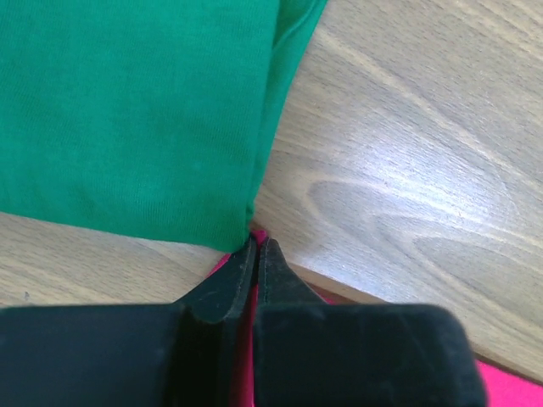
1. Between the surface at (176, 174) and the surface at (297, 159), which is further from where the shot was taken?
the surface at (297, 159)
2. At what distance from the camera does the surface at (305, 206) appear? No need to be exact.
about 149 mm
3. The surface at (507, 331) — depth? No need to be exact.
about 172 mm
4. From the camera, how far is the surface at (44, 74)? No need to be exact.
about 97 mm
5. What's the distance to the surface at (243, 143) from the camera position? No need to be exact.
about 107 mm
